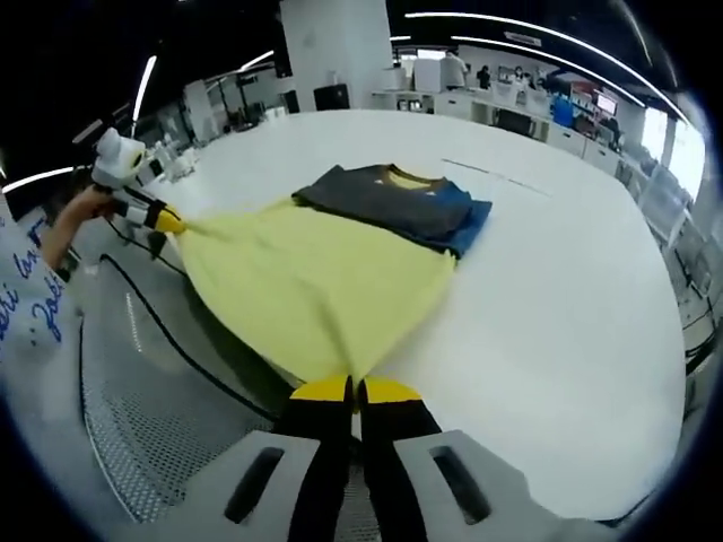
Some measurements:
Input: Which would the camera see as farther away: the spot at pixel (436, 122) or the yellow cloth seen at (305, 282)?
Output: the spot at pixel (436, 122)
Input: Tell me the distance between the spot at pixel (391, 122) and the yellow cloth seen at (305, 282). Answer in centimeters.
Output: ~89.6 cm
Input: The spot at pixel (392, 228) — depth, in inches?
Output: ~12.3 in
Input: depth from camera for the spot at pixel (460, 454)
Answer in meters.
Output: ~0.049 m
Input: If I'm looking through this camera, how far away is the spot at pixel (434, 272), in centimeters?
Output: ~24.5 cm
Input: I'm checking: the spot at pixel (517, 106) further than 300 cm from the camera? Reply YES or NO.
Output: NO
